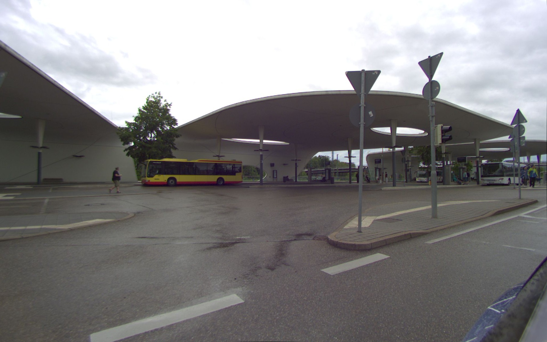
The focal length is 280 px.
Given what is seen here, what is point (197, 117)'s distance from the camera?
32.3m

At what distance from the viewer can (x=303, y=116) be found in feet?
91.3

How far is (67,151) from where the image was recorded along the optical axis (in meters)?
38.3

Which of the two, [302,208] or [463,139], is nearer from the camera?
[302,208]

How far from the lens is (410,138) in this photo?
45643 millimetres

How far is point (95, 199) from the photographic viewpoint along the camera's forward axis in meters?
15.0

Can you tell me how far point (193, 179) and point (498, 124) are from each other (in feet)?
124

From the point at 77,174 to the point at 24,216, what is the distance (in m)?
35.4

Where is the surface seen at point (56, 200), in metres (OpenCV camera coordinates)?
(-10.87, 1.61, 14.41)

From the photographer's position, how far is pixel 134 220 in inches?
341

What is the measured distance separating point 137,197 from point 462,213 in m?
15.9

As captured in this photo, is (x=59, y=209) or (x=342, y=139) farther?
(x=342, y=139)

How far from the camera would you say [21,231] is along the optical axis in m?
6.60

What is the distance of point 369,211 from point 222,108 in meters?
20.5

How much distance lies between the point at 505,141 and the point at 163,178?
58880 mm

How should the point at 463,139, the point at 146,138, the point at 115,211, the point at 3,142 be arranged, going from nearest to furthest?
the point at 115,211
the point at 146,138
the point at 3,142
the point at 463,139

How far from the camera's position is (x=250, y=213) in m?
10.0

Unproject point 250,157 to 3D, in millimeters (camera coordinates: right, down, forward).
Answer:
(-3775, -1991, 55314)

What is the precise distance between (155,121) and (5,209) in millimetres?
22000

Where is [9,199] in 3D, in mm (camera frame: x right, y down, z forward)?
(-13517, 1613, 14685)

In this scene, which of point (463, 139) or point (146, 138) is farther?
point (463, 139)

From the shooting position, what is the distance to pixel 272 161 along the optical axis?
5851 cm

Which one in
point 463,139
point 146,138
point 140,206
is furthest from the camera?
point 463,139
